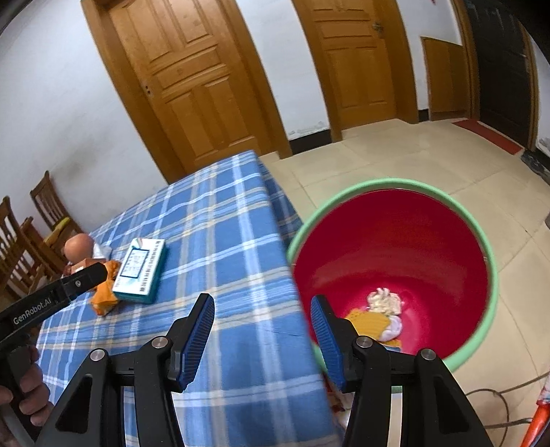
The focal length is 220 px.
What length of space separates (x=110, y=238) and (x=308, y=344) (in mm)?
442

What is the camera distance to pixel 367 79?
61.64 inches

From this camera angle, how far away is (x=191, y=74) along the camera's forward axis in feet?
4.32

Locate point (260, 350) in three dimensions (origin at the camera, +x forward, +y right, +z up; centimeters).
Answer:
(14.9, -1.0, -9.5)

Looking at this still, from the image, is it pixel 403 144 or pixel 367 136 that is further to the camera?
pixel 367 136

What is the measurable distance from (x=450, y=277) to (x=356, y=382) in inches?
11.04

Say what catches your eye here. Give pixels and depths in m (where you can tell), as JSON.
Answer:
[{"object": "yellow scrap", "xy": [369, 319], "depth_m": 0.316}, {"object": "cable", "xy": [507, 407]}, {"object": "red bin", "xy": [397, 239], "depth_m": 0.305}]

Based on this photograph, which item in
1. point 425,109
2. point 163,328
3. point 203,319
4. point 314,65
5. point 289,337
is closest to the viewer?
point 203,319

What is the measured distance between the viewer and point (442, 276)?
26.0 cm

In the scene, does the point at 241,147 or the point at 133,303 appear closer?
the point at 133,303

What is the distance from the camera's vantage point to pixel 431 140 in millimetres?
1380

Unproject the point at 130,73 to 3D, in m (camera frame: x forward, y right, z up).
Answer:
(1.114, -1.033, 1.138)

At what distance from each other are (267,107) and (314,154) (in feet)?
1.59

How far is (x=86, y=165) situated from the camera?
49.50 inches

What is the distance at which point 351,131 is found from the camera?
5.807ft

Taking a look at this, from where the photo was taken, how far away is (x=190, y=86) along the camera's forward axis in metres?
1.38

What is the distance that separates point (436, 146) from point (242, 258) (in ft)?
5.81

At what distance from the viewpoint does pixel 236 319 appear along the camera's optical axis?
0.575ft
